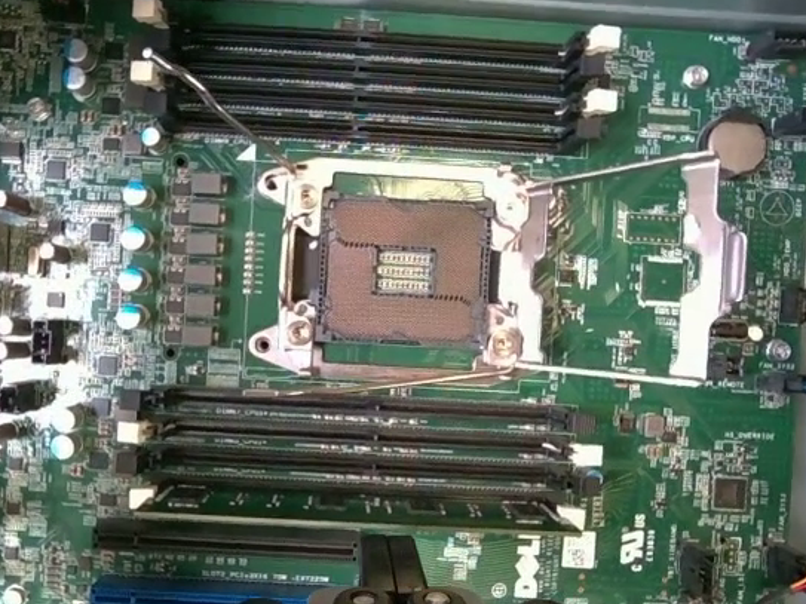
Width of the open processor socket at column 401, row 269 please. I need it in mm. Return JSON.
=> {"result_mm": 58}
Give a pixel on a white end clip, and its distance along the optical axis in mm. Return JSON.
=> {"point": [572, 515], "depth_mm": 187}
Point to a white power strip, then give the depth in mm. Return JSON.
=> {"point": null, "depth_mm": null}
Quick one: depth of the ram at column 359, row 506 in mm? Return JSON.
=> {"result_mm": 191}
